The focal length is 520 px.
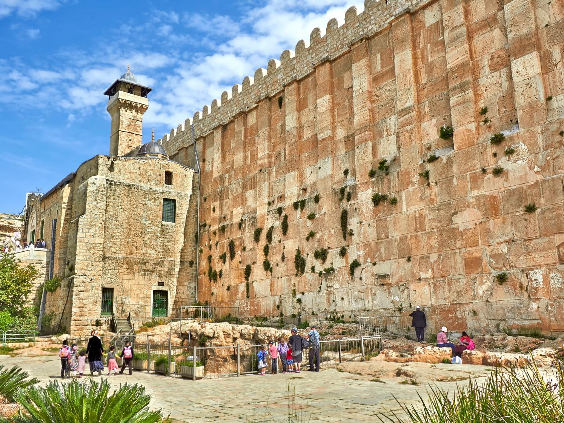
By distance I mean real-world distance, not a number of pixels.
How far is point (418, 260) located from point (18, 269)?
60.3ft

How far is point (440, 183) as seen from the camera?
15.1 m

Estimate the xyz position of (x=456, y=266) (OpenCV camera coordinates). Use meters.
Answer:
(4.82, 1.53, 14.32)

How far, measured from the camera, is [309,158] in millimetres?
19837

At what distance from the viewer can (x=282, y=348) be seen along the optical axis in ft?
43.1

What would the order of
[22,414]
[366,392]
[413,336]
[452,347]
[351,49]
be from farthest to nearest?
[351,49] > [413,336] > [452,347] > [366,392] > [22,414]

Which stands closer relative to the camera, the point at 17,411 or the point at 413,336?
the point at 17,411

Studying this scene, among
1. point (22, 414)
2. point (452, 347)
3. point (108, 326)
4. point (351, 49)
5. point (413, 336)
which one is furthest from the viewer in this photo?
point (108, 326)

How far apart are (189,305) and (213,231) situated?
373 cm

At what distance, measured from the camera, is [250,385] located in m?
10.7

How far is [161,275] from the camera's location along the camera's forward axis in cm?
2456

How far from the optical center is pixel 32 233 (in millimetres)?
31672

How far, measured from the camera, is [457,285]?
46.6ft

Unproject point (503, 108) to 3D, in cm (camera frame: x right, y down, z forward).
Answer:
(600, -280, 1407)

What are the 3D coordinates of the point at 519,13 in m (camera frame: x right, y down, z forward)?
(6.36, -5.29, 13.93)

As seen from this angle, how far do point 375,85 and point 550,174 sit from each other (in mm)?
6890

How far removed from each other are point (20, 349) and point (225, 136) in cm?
1288

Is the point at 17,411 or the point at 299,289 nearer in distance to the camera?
the point at 17,411

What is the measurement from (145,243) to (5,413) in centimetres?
1752

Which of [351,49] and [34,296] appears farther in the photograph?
[34,296]

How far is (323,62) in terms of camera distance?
19.8m

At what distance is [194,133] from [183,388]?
62.3 ft

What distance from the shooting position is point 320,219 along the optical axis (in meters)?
18.7
